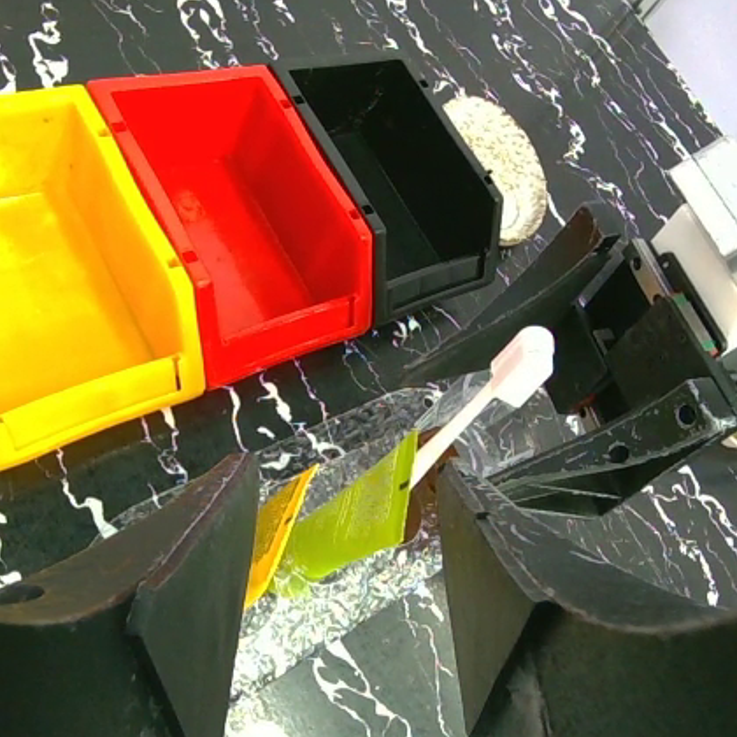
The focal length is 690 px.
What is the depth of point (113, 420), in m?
0.361
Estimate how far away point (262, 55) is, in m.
0.561
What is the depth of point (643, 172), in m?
0.714
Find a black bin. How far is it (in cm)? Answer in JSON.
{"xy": [430, 204], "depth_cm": 52.8}
